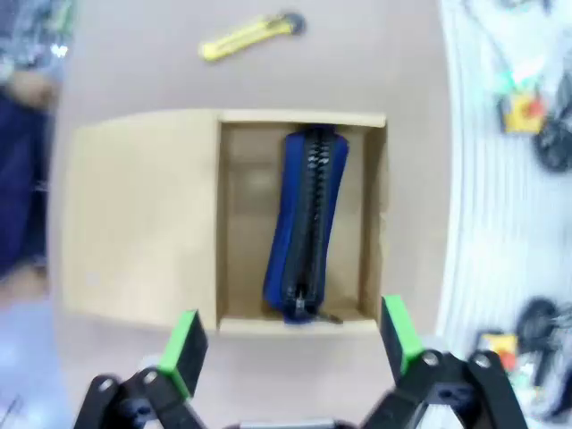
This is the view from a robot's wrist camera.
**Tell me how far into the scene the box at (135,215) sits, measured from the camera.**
Roughly 32.9 centimeters from the viewpoint.

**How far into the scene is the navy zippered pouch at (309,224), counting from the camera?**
Around 32.2 centimeters.

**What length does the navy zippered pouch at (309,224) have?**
Looks like 21.2 centimeters.

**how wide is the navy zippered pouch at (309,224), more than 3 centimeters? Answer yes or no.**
yes

